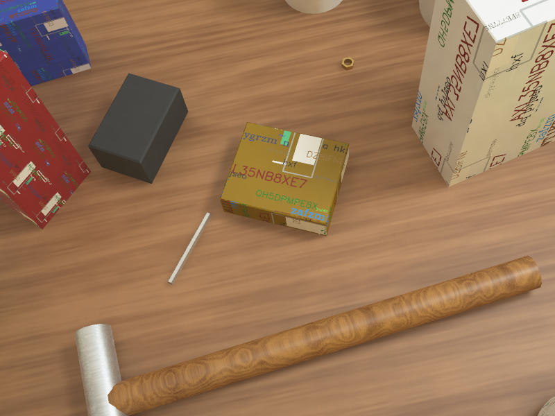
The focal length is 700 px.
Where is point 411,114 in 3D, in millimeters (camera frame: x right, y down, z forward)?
(112, -79, 584)

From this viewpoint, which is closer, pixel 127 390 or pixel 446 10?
pixel 446 10

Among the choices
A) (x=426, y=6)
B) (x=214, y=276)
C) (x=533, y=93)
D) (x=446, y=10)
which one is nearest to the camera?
(x=446, y=10)

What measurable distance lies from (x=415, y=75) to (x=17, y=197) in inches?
13.34

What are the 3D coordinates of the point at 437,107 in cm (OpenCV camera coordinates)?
(11.7, -7.3, 50.8)

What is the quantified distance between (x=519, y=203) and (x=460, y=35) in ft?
0.573

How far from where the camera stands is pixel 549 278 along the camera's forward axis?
1.698 ft

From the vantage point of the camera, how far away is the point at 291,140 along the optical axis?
0.554 metres

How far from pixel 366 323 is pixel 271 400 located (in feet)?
0.288

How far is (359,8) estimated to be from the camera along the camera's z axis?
2.078 ft

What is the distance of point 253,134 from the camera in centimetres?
55.9

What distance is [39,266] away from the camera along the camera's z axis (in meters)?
0.554

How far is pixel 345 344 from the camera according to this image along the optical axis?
0.491 meters

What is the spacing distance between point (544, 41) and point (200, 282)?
0.295 meters

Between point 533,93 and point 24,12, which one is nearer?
point 533,93

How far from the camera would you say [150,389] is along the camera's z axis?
0.482 m

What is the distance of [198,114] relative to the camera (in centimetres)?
60.1
